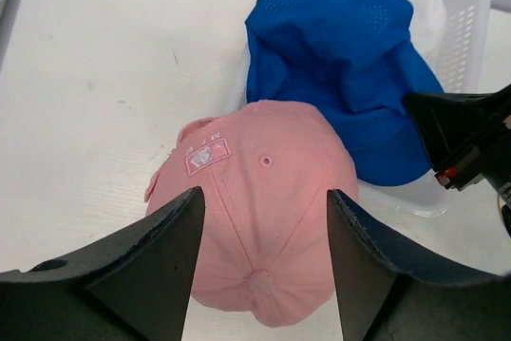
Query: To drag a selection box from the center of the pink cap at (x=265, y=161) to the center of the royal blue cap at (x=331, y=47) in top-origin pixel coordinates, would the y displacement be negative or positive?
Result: Negative.
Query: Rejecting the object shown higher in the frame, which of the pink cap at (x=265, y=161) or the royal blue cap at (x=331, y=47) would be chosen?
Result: The pink cap.
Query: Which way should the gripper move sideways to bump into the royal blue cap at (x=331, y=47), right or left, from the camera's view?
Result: Right.
